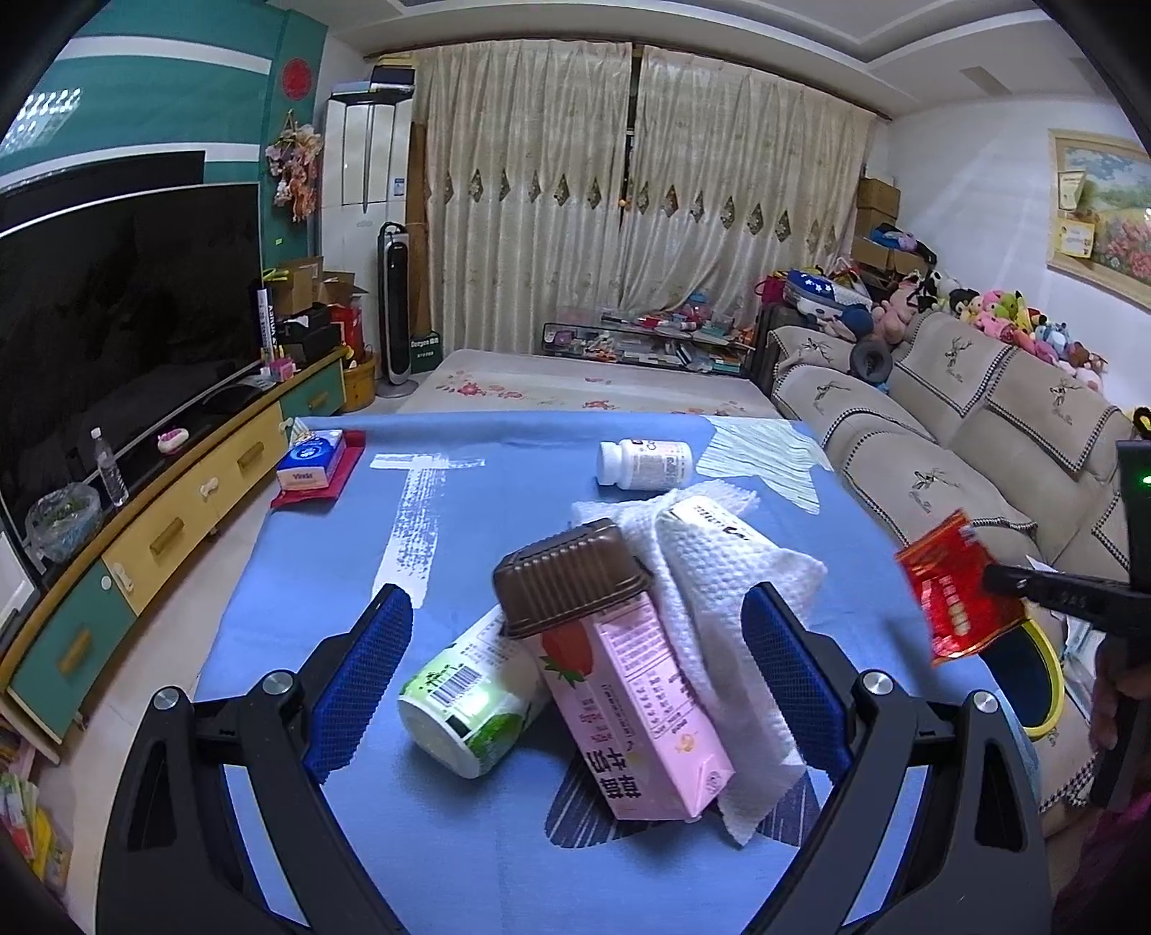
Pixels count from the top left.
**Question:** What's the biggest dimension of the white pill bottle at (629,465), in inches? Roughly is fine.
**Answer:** 3 inches

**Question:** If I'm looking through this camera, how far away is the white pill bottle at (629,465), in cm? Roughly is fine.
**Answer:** 39 centimeters

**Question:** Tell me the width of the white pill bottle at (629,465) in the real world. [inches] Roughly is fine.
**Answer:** 2 inches

